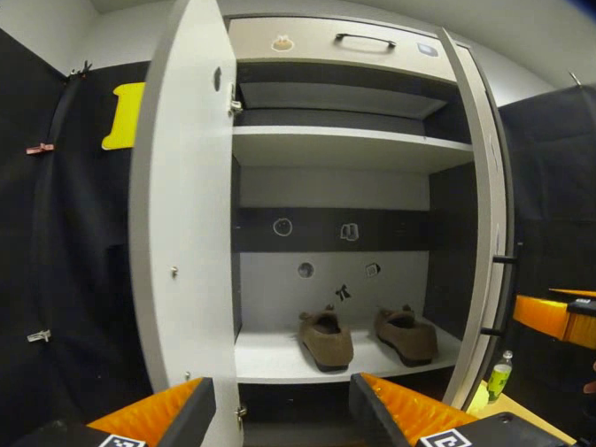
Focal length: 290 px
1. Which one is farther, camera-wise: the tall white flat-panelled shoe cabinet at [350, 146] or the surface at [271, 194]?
surface at [271, 194]
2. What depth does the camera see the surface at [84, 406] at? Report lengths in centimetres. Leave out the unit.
62.7
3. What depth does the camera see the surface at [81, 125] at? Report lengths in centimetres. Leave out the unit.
75.9
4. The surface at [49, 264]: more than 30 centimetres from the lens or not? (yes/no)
Yes
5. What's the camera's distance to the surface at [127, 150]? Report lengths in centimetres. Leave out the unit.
82.1
